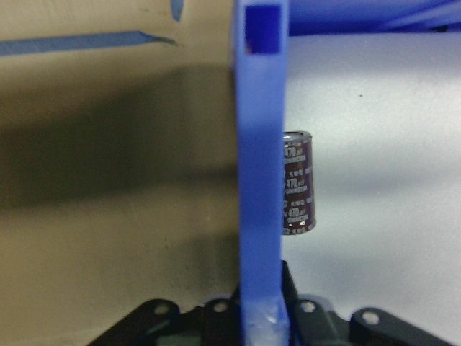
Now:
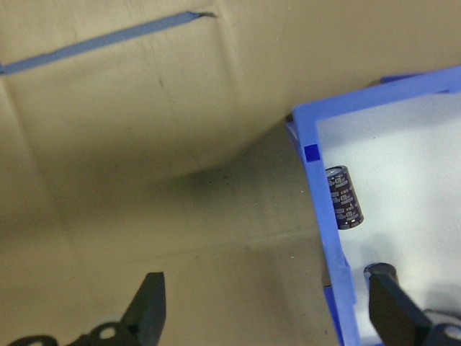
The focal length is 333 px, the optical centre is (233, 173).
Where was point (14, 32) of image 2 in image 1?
out of view
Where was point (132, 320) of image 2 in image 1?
on the gripper
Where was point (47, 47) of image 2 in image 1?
out of view
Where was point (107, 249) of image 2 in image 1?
out of view
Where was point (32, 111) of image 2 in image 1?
out of view
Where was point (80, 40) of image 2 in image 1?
out of view
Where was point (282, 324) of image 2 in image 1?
out of view
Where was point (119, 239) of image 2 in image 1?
out of view
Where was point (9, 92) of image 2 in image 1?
out of view
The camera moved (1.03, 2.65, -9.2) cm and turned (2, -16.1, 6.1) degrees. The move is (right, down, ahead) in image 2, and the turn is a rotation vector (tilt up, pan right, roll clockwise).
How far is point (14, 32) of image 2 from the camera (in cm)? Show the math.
Same point in image 1: out of view, so can't triangulate
Depth ≈ 33.7 cm
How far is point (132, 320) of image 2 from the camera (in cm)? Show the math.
Same point in image 1: it moves with the camera, so can't triangulate
Depth ≈ 10.7 cm
